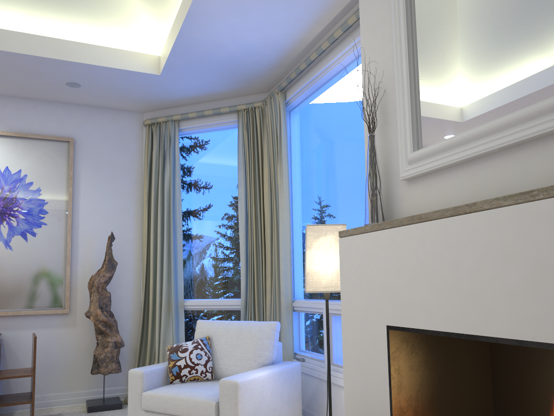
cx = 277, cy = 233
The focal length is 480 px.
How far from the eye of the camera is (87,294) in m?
3.99

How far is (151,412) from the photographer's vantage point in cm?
269

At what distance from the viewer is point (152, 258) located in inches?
160

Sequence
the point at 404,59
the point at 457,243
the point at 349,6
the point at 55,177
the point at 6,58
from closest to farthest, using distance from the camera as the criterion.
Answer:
the point at 457,243
the point at 404,59
the point at 349,6
the point at 6,58
the point at 55,177

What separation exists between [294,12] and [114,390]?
320 centimetres

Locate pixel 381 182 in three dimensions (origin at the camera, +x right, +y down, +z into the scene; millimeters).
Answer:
(401, -195, 1837)

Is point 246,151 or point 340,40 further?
point 246,151

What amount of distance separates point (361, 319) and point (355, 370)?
20 cm

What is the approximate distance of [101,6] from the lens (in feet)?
10.9

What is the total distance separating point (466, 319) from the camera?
130 cm

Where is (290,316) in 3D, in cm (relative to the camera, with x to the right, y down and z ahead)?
(9, 59, 342)

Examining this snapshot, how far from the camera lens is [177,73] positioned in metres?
3.55

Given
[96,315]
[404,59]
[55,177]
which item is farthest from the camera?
[55,177]

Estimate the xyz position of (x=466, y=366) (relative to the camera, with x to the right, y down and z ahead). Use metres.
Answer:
(0.69, 0.48, 1.74)

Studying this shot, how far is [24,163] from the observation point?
389 cm

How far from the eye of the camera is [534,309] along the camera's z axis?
1113 millimetres

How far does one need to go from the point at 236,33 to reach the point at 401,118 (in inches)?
67.6

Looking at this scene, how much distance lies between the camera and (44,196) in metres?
3.93

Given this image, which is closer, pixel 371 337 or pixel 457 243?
pixel 457 243

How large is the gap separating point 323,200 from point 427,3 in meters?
1.70

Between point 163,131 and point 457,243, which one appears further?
point 163,131

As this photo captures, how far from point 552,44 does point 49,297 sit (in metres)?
3.80

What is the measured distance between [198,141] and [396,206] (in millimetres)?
2789
